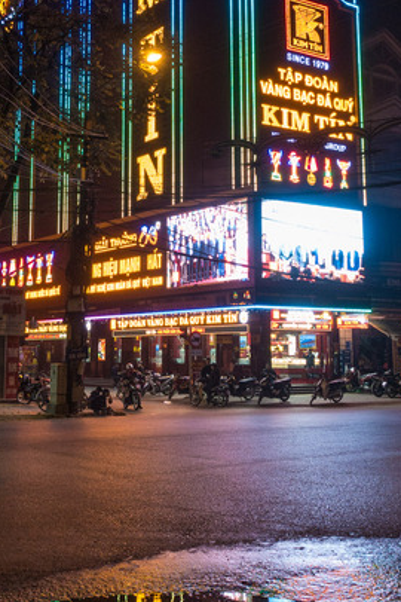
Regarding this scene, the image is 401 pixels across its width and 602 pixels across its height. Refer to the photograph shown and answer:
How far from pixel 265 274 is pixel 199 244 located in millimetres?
3942

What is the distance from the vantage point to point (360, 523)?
8178 mm

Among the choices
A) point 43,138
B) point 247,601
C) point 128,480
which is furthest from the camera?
point 43,138

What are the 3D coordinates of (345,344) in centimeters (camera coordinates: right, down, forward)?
(750, 215, 4185)

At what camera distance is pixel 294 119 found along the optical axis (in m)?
36.8

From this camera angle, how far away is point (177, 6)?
3949cm

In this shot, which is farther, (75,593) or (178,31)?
(178,31)

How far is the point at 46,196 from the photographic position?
181 feet

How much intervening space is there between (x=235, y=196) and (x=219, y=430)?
17157 mm

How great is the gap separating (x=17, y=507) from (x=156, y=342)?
1447 inches

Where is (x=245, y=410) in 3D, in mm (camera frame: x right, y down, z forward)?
(1504, 3622, 27181)

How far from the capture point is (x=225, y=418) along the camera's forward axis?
23.2 meters

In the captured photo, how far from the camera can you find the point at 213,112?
38028mm

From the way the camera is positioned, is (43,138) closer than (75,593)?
No

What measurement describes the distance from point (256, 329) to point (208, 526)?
28637mm

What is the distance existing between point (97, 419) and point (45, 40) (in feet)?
36.4

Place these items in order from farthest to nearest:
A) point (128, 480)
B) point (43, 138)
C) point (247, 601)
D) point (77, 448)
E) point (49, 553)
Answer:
point (43, 138), point (77, 448), point (128, 480), point (49, 553), point (247, 601)

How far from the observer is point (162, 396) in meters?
36.6

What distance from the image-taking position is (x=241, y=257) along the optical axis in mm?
35783

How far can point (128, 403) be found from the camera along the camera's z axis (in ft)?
90.1

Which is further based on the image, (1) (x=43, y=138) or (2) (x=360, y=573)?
(1) (x=43, y=138)

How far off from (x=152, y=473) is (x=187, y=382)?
23.6 meters

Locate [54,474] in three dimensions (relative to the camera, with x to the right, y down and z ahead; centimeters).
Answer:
(-203, 238, 1124)
